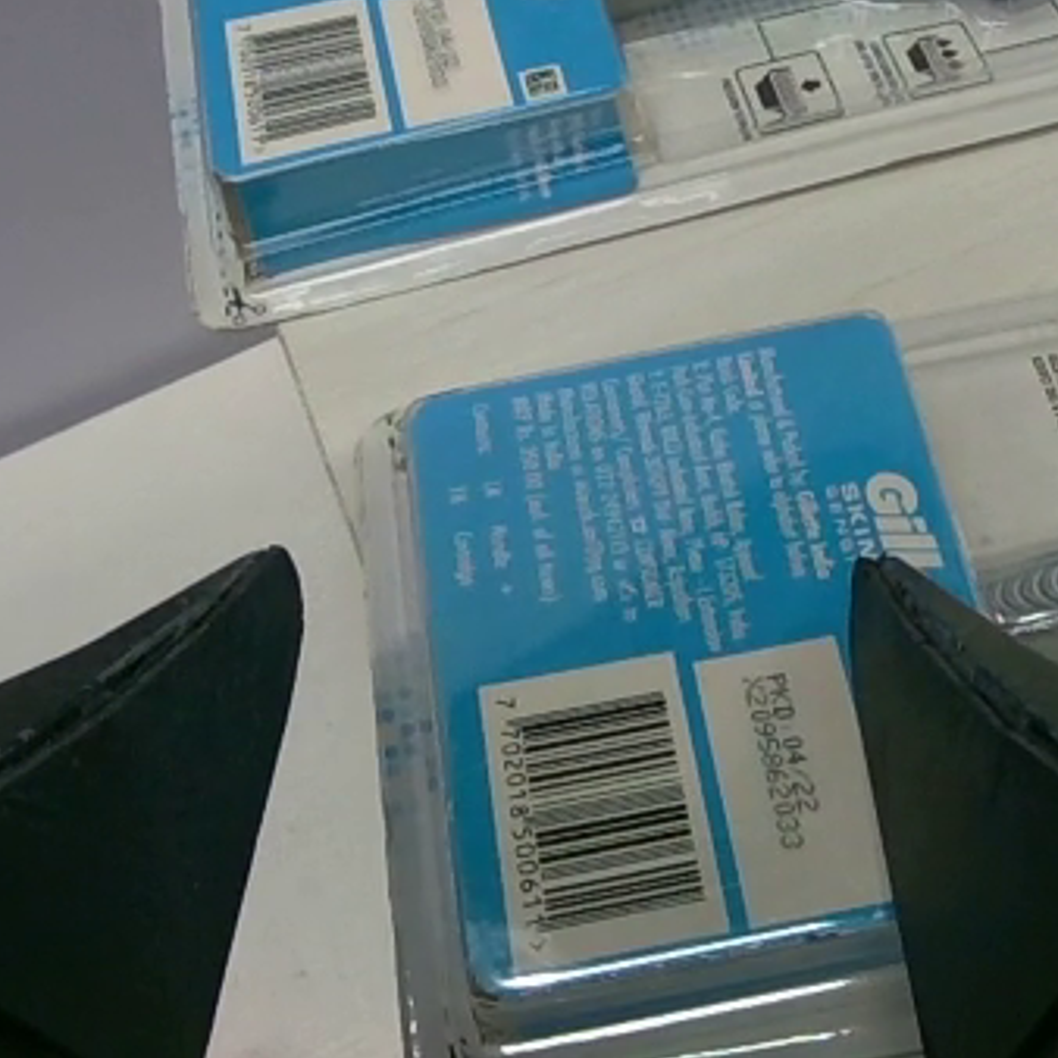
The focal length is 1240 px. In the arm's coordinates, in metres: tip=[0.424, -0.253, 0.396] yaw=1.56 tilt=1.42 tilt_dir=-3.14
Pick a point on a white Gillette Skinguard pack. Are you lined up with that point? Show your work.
White Gillette Skinguard pack: at (477, 42)
Going straight down, the gripper lands at: (585, 605)
Error right in the picture ≈ -0.021 m
Error up in the picture ≈ 0.100 m
Picture right, in the arm's axes = (cos(yaw), sin(yaw)) = (cos(1.56), sin(1.56)) = (0.011, 1.000)
Picture up, in the arm's axes = (-sin(yaw), cos(yaw)) = (-1.000, 0.011)
Move = error right × picture right + error up × picture up = -0.021 × (0.011, 1.000) + 0.100 × (-1.000, 0.011) = (-0.100, -0.020) m
Goal = tip + move = (0.424, -0.253) + (-0.100, -0.020) = (0.324, -0.273) m
Length of the move = √((-0.100)² + (-0.020)²) = 0.102 m
Lined up (within 0.02 m)? 0.102 ≥ 0.02, so no
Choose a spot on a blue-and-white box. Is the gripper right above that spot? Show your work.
Blue-and-white box: at (408, 51)
Going straight down, the gripper lands at: (585, 605)
Error right in the picture ≈ -0.033 m
Error up in the picture ≈ 0.099 m
Picture right, in the arm's axes = (cos(yaw), sin(yaw)) = (cos(1.56), sin(1.56)) = (0.011, 1.000)
Picture up, in the arm's axes = (-sin(yaw), cos(yaw)) = (-1.000, 0.011)
Move = error right × picture right + error up × picture up = -0.033 × (0.011, 1.000) + 0.099 × (-1.000, 0.011) = (-0.099, -0.032) m
Goal = tip + move = (0.424, -0.253) + (-0.099, -0.032) = (0.325, -0.285) m
Length of the move = √((-0.099)² + (-0.032)²) = 0.104 m
Lined up (within 0.02 m)? 0.104 ≥ 0.02, so no
